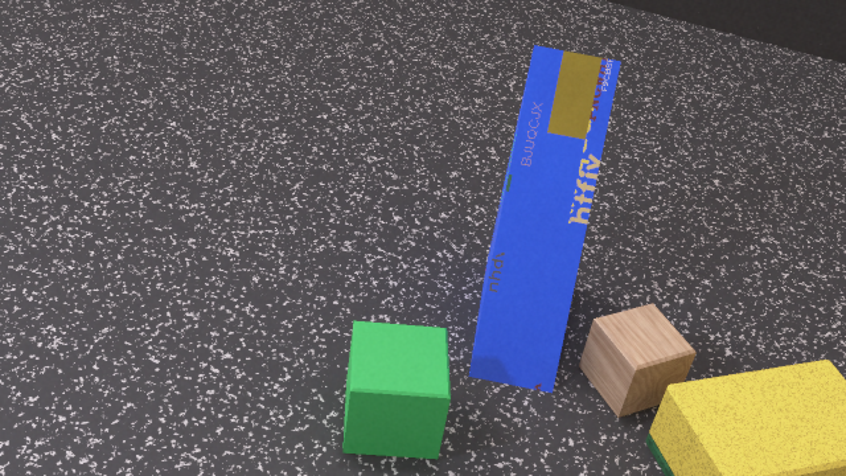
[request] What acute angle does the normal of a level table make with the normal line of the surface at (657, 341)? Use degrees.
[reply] 0°
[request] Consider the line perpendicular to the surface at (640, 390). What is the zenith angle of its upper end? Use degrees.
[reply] 90°
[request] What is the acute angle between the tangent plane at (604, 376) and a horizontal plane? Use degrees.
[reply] 90°
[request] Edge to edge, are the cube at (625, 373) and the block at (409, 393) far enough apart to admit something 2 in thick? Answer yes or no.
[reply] yes
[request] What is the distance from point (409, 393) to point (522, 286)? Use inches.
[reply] 4 in
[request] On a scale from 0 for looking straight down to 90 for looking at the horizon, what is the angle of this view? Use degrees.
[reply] 51°
